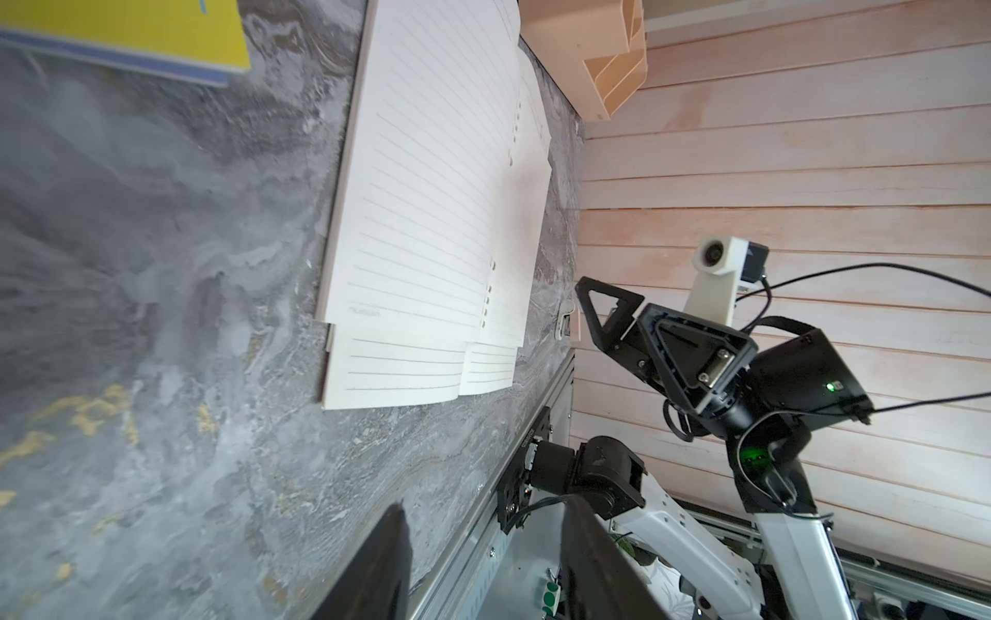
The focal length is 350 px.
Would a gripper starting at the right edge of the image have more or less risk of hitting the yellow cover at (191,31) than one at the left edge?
Less.
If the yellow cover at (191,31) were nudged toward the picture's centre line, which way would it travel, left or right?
Right.
